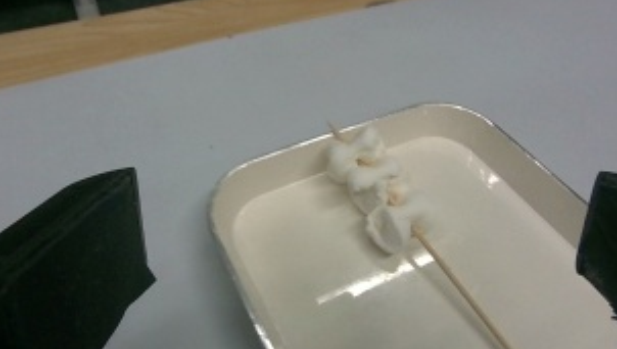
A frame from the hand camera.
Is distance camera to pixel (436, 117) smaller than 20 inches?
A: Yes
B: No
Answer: A: Yes
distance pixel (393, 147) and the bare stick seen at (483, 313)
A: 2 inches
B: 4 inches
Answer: B: 4 inches
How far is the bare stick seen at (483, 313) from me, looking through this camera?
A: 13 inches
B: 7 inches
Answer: B: 7 inches
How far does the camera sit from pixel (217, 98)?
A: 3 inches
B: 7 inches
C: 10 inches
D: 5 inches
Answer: C: 10 inches
